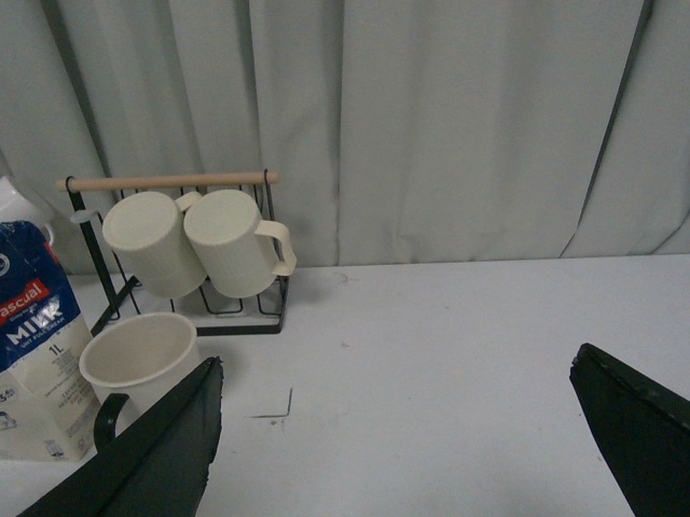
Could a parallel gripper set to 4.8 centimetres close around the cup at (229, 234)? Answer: no
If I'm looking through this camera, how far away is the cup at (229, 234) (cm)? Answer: 41.4 centimetres
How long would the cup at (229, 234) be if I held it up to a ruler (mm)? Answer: 117 millimetres
